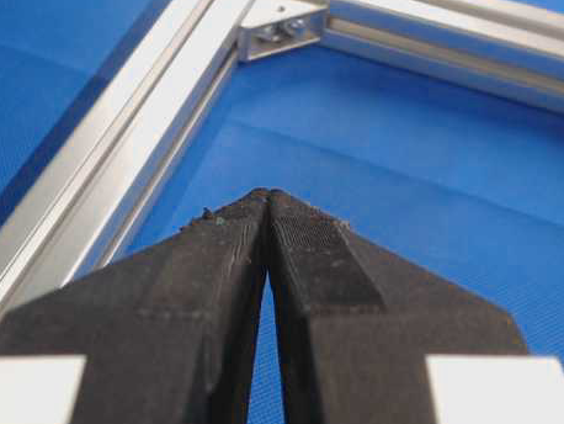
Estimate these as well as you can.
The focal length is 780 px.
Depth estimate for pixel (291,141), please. 0.309 m
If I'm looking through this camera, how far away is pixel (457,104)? 0.332 m
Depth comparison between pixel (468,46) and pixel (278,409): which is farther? pixel (468,46)
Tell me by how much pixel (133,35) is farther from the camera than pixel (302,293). 0.255 m
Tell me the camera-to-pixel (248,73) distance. 0.332 m
